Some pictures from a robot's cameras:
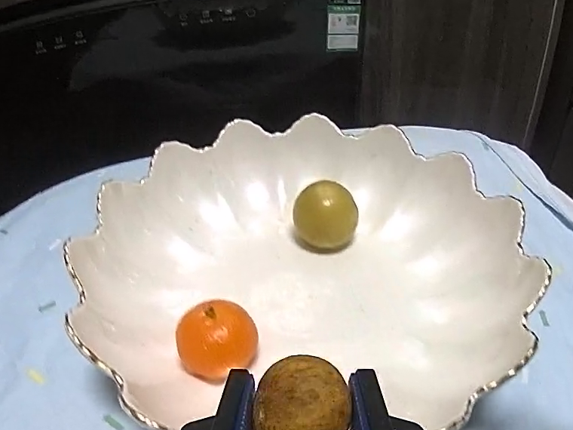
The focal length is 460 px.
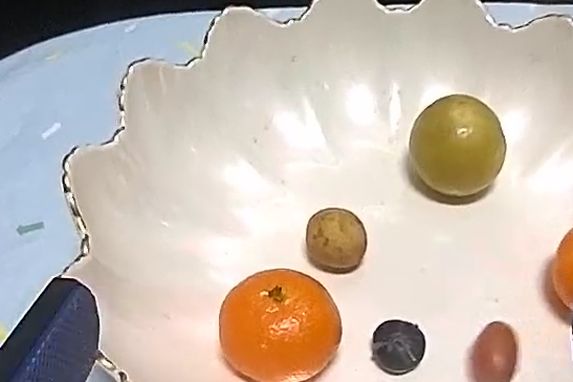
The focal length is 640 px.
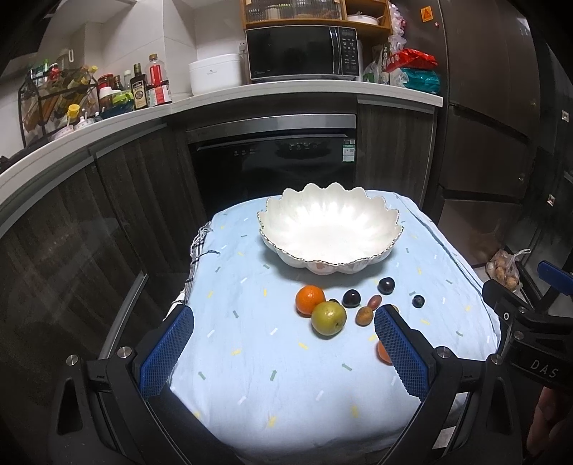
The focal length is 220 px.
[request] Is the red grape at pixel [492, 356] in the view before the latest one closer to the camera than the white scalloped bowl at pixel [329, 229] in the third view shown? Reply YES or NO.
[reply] YES
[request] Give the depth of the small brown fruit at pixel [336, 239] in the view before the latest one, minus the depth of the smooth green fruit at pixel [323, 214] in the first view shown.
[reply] -0.050 m
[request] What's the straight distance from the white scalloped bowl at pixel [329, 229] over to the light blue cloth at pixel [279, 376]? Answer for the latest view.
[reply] about 0.326 m
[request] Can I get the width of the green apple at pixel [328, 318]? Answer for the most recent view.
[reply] about 0.047 m
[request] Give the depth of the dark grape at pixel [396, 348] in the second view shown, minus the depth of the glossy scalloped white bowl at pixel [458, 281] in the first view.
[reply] -0.064 m
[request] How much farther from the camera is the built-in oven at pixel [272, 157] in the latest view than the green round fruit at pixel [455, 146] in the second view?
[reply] 0.422 m
